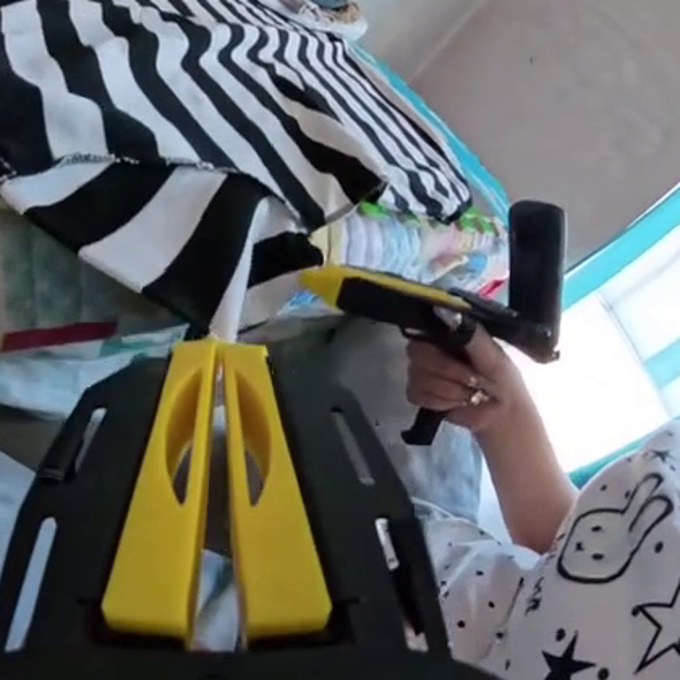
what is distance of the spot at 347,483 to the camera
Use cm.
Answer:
Approximately 8.3 centimetres.
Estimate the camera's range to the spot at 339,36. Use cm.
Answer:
Approximately 70.3 centimetres.
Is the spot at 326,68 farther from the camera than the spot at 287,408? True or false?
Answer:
True.
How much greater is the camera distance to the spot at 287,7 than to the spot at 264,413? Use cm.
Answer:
Approximately 50.4 centimetres.
